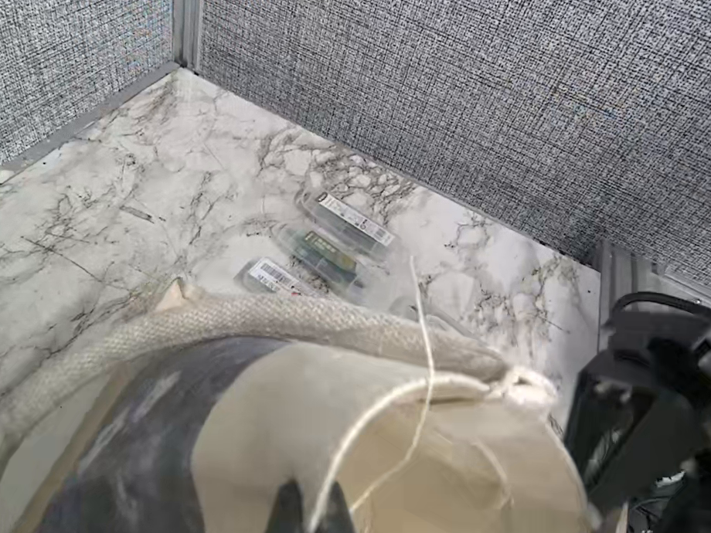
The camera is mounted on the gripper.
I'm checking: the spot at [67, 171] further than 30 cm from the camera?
Yep
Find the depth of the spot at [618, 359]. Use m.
0.232 m
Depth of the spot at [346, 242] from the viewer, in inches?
25.4 in
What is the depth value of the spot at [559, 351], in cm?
64.5 cm
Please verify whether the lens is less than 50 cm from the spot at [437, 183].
Nope
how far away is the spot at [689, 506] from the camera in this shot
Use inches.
9.0 in
